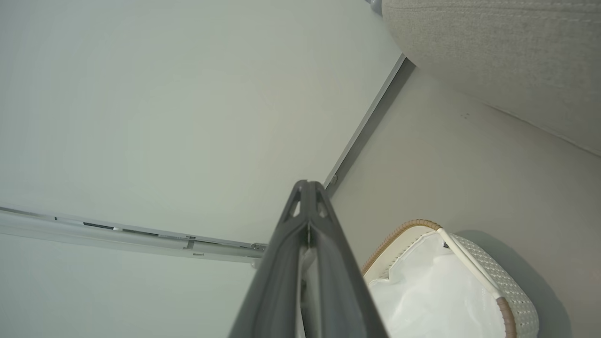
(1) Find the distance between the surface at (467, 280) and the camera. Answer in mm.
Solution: 399 mm.
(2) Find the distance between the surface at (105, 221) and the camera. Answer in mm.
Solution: 861 mm.
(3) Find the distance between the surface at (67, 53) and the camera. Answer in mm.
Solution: 527 mm.
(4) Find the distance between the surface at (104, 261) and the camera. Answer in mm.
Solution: 724 mm.
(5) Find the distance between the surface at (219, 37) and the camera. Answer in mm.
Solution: 587 mm.
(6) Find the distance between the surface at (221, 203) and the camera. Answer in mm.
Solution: 916 mm.
